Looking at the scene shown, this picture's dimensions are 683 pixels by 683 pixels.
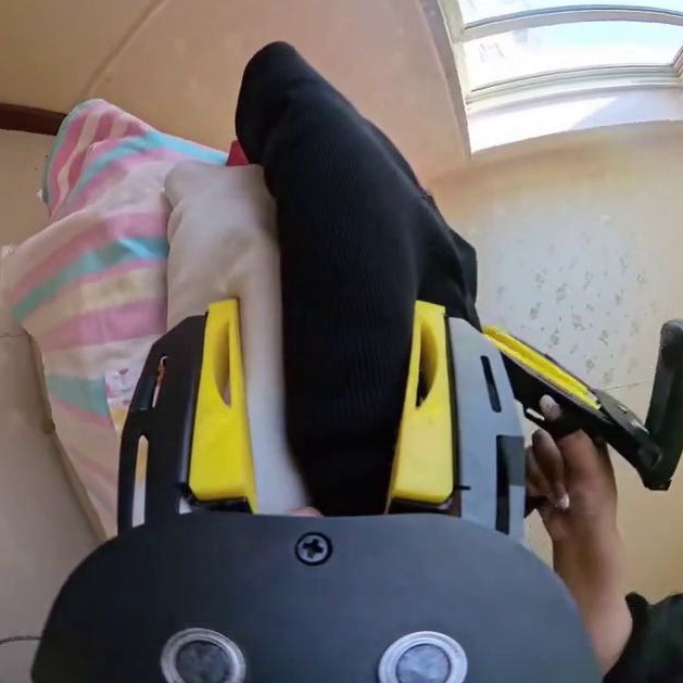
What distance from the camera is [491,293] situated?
1766 millimetres

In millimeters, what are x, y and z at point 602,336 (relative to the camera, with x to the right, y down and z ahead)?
(1599, 10, 1487)

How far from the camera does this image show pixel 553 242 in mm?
1534

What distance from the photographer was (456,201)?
5.702ft

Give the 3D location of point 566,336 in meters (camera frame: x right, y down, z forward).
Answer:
(1.383, -0.001, 1.599)

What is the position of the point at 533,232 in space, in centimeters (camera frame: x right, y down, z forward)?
(118.0, -62.9, 157.6)

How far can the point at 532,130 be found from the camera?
1.227 m

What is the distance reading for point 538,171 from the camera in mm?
1473

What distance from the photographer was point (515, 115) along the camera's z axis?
1241 mm

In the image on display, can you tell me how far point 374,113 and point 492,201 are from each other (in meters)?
1.056

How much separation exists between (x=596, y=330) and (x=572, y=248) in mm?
522

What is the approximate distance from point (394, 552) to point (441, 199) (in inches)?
81.23

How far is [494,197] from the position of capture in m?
1.630

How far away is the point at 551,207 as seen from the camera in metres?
1.495

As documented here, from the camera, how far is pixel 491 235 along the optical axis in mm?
1693
